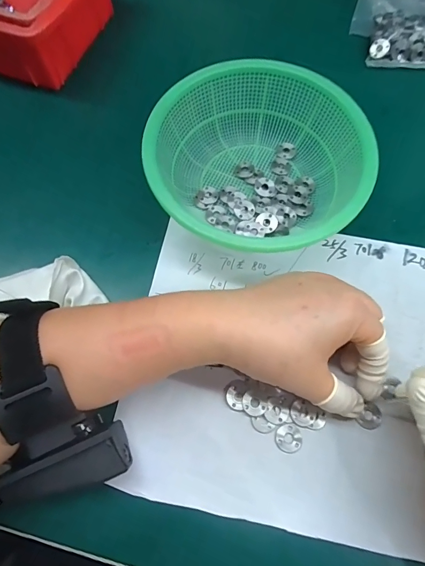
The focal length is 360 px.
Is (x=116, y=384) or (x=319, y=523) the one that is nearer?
(x=116, y=384)

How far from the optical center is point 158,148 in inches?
10.34

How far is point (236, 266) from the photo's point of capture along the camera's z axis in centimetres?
28.1

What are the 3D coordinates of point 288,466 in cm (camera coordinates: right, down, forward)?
(4.8, 11.7, 23.0)

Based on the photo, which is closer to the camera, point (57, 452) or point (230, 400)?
point (57, 452)

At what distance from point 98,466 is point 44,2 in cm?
35.9

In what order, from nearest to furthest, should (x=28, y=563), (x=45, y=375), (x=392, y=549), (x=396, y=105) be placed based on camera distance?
(x=45, y=375)
(x=392, y=549)
(x=396, y=105)
(x=28, y=563)

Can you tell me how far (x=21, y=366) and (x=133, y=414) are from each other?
0.084 m

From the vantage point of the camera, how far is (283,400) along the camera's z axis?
0.802ft

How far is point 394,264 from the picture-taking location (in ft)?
0.920

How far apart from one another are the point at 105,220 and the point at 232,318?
0.153m

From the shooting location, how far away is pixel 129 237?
28.8 centimetres

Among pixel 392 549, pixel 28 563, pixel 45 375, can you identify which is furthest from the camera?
pixel 28 563

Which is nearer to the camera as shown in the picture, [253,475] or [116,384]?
[116,384]

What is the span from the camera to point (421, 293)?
274 millimetres

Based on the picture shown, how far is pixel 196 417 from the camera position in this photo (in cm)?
24.2

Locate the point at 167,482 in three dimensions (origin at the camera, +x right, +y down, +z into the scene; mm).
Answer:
(-28, 125, 227)

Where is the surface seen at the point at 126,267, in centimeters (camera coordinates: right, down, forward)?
(-6.6, -1.2, 27.8)

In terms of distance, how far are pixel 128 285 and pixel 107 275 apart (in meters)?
0.018

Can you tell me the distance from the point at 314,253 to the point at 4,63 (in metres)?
0.316

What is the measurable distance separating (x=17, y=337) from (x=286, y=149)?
0.832 feet

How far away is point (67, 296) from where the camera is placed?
0.257m

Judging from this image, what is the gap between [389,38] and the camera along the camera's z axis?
344 mm
